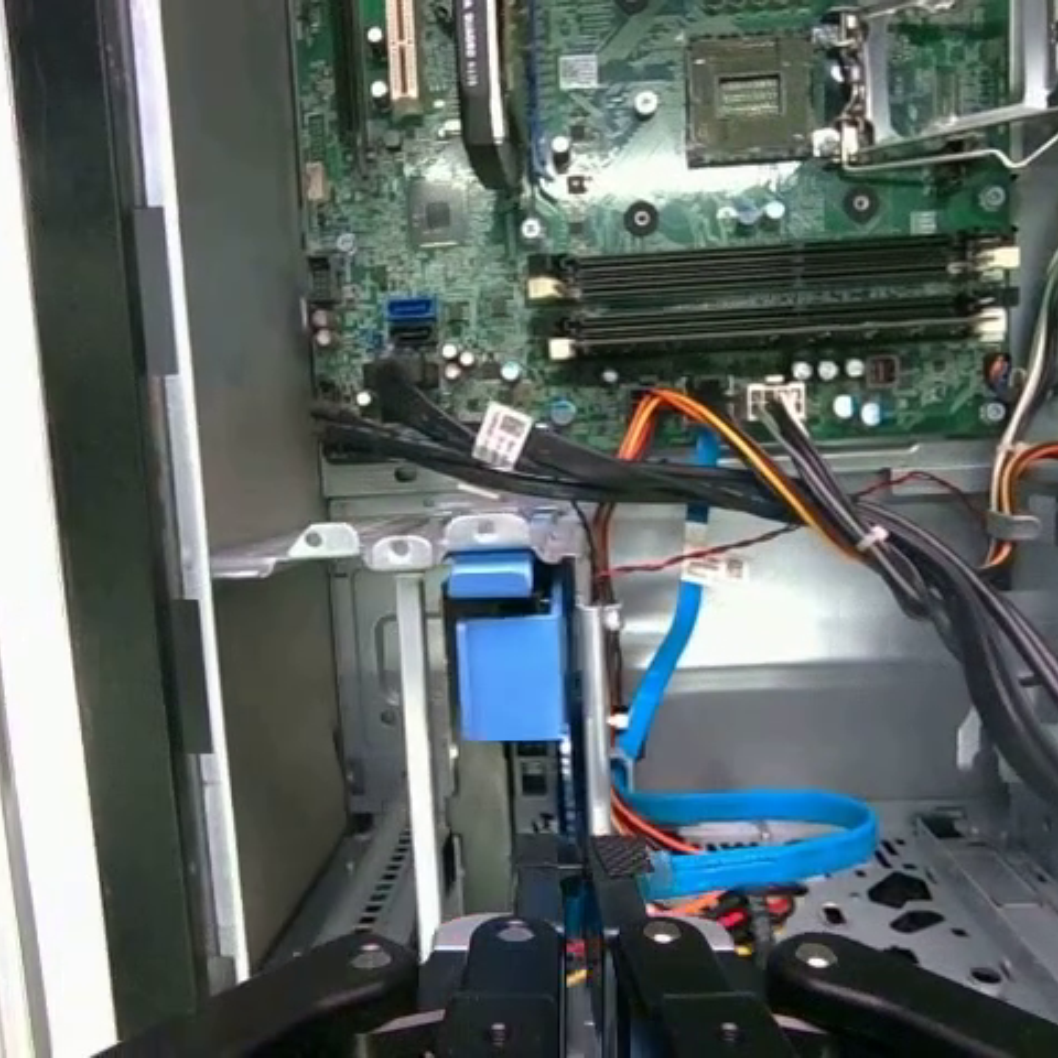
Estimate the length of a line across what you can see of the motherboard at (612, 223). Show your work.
Real size ≈ 24.5 cm
Opposite edges: (307, 223), (1010, 223)
Size in pixels = 1010 − 307 = 703 px
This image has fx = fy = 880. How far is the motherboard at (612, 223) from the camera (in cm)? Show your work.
Depth = focal length × real size ÷ size in pixels = 880 × 24.5 ÷ 703 = 30.7 cm
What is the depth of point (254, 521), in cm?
25.0
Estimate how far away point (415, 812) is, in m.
0.191
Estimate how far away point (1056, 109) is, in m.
0.268
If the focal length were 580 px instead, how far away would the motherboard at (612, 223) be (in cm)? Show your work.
Depth = focal length × real size ÷ size in pixels = 580 × 24.5 ÷ 703 = 20.2 cm
